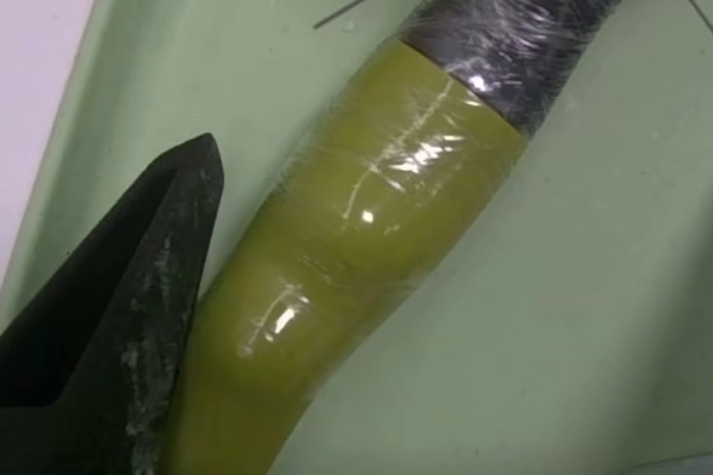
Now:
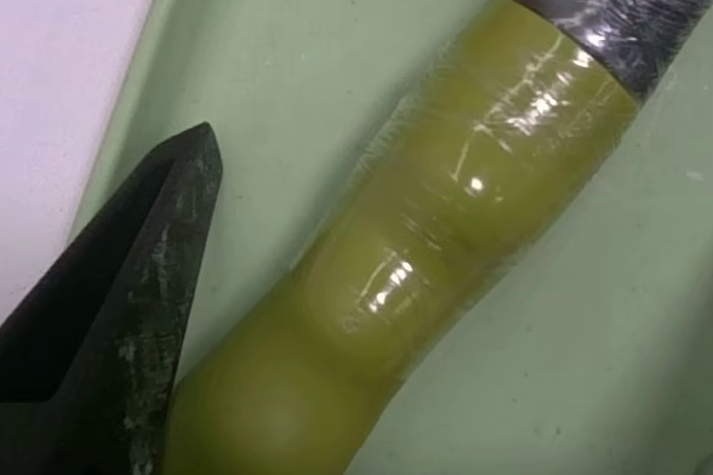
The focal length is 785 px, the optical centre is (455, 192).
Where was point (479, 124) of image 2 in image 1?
[368, 161]
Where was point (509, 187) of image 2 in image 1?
[399, 220]
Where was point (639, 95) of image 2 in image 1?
[526, 129]
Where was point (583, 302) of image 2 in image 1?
[494, 327]
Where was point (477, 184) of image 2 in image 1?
[368, 217]
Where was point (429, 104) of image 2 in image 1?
[324, 144]
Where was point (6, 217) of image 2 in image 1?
out of view
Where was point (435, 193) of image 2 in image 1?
[327, 228]
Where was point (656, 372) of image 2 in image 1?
[565, 393]
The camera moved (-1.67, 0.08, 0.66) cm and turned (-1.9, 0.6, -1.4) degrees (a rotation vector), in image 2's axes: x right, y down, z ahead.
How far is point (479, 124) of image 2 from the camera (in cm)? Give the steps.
Match in image 1: (368, 161)
Lens distortion: small
Without the rotation = (368, 161) rotated by (1.9, -0.6, 1.4) degrees = (361, 133)
Parallax in x = 361 − 479 = -118 px
Pixels from centre = 361 − 455 = -94 px
Depth = (focal length × move right − pixels from centre × move ahead) ÷ parallax = (785 × (-1.67) − (-94) × 0.66) ÷ (-118) = (-1310.95 − (-62.04)) ÷ (-118) = -1248.91 ÷ (-118) = 10.6 cm
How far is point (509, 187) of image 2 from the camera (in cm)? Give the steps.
Match in image 1: (399, 220)
Lens distortion: small
Without the rotation = (399, 220) rotated by (1.9, -0.6, 1.4) degrees = (390, 192)
Parallax in x = 390 − 509 = -119 px
Pixels from centre = 390 − 455 = -65 px
Depth = (focal length × move right − pixels from centre × move ahead) ÷ parallax = (785 × (-1.67) − (-65) × 0.66) ÷ (-119) = (-1310.95 − (-42.9)) ÷ (-119) = -1268.05 ÷ (-119) = 10.7 cm
